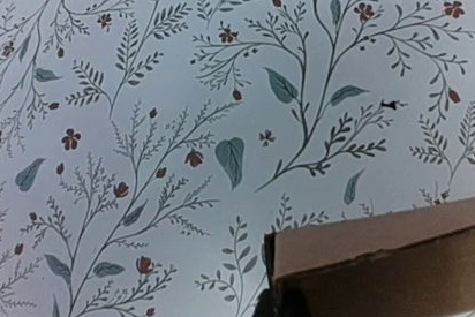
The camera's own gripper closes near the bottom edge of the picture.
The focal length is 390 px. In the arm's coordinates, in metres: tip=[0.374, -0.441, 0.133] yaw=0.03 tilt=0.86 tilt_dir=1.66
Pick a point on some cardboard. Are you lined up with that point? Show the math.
Cardboard: at (405, 268)
Spot straight below the gripper: (295, 288)
Error right in the image: about 0.030 m
Error up in the image: about 0.009 m
Image right, in the arm's axes = (cos(yaw), sin(yaw)) = (cos(0.03), sin(0.03)) = (1.000, 0.030)
Image up, in the arm's axes = (-sin(yaw), cos(yaw)) = (-0.030, 1.000)
Move = error right * image right + error up * image up = 0.030 * (1.000, 0.030) + 0.009 * (-0.030, 1.000) = (0.030, 0.010) m
Target = tip + move = (0.374, -0.441) + (0.030, 0.010) = (0.404, -0.431) m
Distance to move = sqrt(0.030^2 + 0.010^2) = 0.032 m
Lined up (within 0.02 m)? 0.032 >= 0.02, so no
